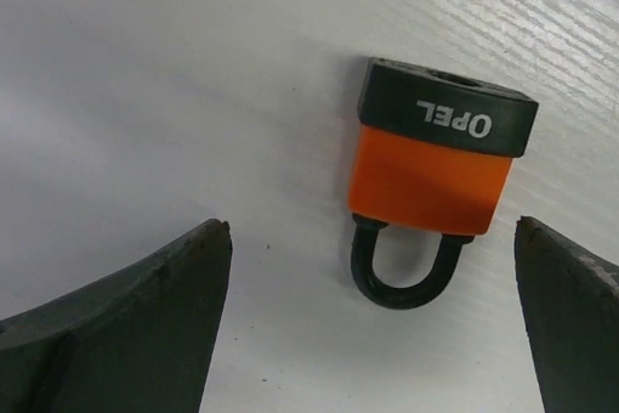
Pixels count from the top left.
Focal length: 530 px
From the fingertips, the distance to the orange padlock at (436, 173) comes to 0.027 metres.
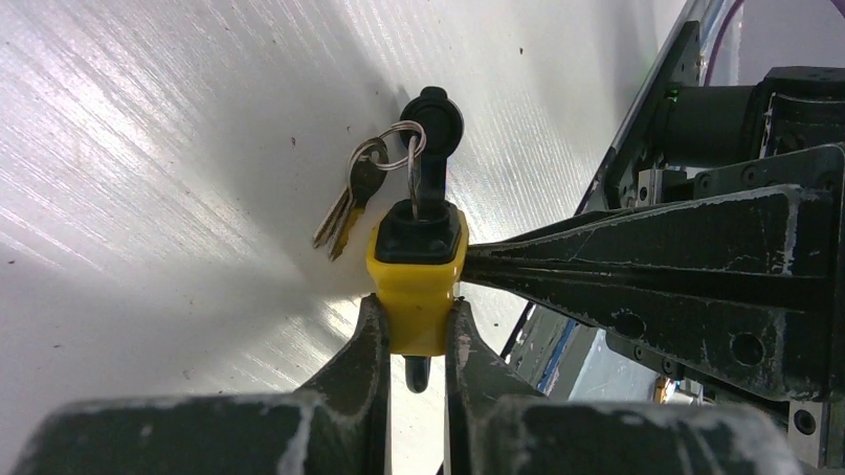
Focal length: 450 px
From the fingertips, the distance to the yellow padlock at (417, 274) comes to 0.024 metres.
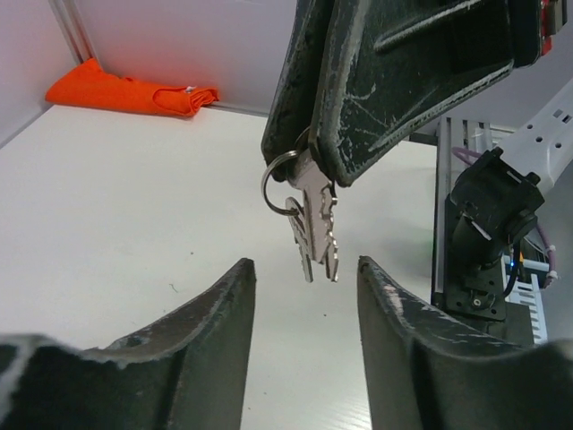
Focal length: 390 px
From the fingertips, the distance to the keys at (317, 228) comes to 0.046 metres.
